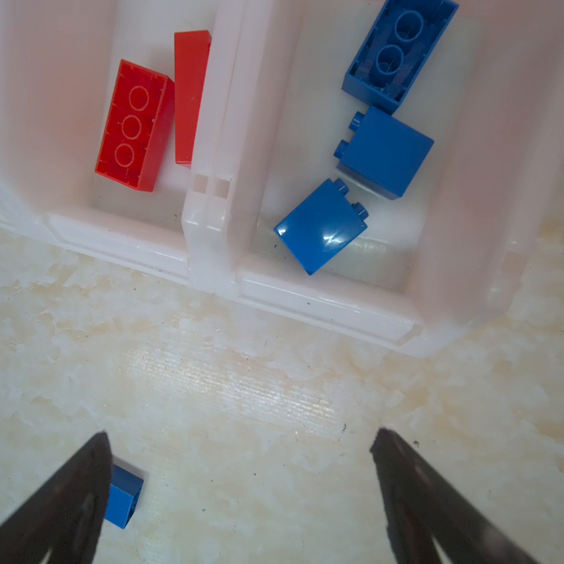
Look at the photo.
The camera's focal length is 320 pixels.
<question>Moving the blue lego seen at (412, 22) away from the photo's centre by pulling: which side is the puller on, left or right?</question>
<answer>Right</answer>
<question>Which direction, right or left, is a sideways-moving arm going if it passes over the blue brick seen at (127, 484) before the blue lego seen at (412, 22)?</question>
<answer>Right</answer>
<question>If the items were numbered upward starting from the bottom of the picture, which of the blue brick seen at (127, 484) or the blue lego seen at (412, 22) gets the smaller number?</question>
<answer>The blue brick</answer>
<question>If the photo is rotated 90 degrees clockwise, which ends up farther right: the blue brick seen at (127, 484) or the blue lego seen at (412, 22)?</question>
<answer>The blue lego</answer>
